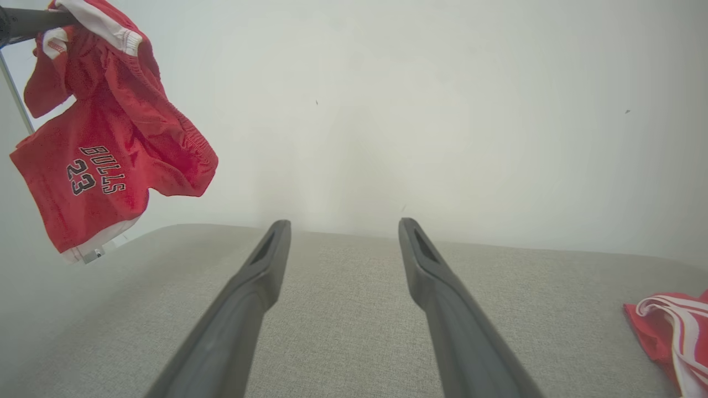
From this vantage point, how far off is the surface at (312, 328)?

Roughly 11.9 inches from the viewpoint.

From this vantage point, how far off is the surface at (463, 224)?

Roughly 23.5 inches from the viewpoint.

From this vantage point, how far off is the surface at (513, 85)?

Roughly 18.8 inches from the viewpoint.

From this vantage point, how far off is the surface at (633, 118)?

Roughly 17.3 inches from the viewpoint.

From this vantage point, how far off is the surface at (418, 70)?

Roughly 20.2 inches from the viewpoint.

From this vantage point, how far off is the surface at (226, 354)?

Roughly 2.4 inches from the viewpoint.

I'd like the distance from the camera to the surface at (509, 65).

The surface at (509, 65) sits about 18.4 inches away.

Checking: how far is the surface at (226, 354) from the surface at (633, 118)?

Straight line: 26.1 inches.

